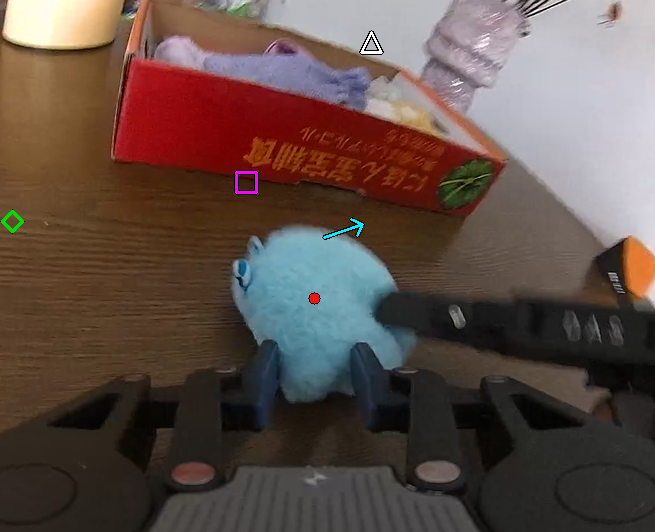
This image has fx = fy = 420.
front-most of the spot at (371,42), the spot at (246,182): spot at (246,182)
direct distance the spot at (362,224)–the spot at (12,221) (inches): 8.9
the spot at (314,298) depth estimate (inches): 5.9
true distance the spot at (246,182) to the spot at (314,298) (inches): 6.0
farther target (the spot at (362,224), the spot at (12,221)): spot at (362,224)
